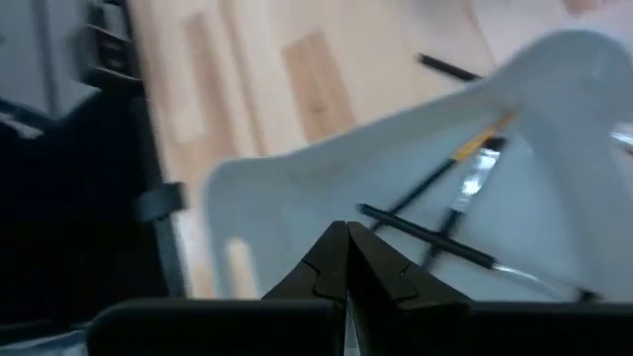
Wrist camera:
> Does the point at 518,177 lie beyond 10 centimeters of the camera? Reply YES or NO.
YES
> Tell me the distance between the grey tray at 298,188 and the point at 392,119. I need it in cm. Digits only.
9.0
> How far is the grey tray at 298,188 from me, looking through this camera? I need it in cm. Digits only.
23.8
> Give the depth of the point at 296,190 relative to the camera. I need it in cm. Digits only.
23.9
> I need the actual distance from the point at 276,97 to the point at 518,177, not the on-screen one. I need it in cm. Digits only.
17.8
> Which of the two, the point at 546,173 or the point at 361,28, is further from the camera?
point at 361,28
